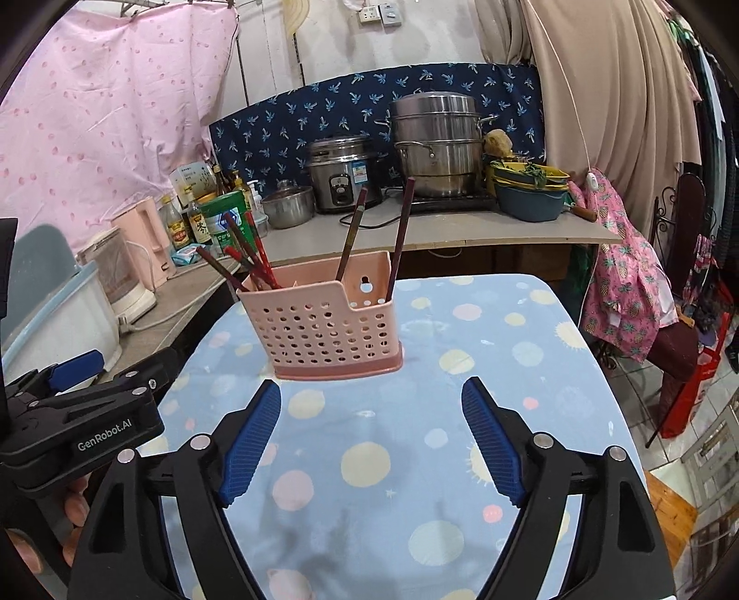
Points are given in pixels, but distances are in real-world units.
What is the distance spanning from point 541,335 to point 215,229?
769mm

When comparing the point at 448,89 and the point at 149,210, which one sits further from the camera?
the point at 448,89

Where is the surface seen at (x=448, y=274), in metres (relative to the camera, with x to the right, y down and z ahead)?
(0.218, -0.102, 0.789)

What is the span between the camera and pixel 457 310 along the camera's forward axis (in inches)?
18.08

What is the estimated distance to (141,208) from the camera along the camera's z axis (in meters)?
0.535

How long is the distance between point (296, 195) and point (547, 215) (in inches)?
30.36

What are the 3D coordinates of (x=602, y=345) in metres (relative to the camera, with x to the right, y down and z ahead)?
(0.976, 0.151, 0.912)

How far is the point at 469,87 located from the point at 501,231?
2.345 feet

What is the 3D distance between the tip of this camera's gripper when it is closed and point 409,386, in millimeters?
232

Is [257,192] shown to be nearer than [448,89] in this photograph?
No

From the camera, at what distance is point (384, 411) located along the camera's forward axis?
0.322 metres

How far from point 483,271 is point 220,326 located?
70.3 cm

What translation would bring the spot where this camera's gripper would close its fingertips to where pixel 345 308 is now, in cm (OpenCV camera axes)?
(-3.0, -3.8, 19.0)

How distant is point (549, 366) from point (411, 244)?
0.418 meters

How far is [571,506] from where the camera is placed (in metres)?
0.173

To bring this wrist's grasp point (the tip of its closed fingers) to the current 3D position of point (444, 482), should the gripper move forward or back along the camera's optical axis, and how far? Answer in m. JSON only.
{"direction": "forward", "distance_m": 0.108}

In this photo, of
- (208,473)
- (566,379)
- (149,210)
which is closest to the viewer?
(208,473)

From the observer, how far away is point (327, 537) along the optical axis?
0.671 feet

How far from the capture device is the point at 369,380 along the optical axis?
0.368 meters

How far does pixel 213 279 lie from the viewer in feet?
1.949

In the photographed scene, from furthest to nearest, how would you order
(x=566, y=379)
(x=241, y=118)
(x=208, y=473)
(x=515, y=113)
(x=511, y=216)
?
(x=241, y=118), (x=515, y=113), (x=511, y=216), (x=566, y=379), (x=208, y=473)

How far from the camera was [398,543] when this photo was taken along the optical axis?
193 mm

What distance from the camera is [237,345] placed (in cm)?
47.7

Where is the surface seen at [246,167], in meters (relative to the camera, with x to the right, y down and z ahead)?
(-0.574, -0.659, 1.113)

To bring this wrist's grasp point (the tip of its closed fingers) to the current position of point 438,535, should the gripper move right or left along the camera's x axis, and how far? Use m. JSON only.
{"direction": "right", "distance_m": 0.059}

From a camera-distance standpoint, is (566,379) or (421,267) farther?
(421,267)

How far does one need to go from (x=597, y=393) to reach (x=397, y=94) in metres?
1.142
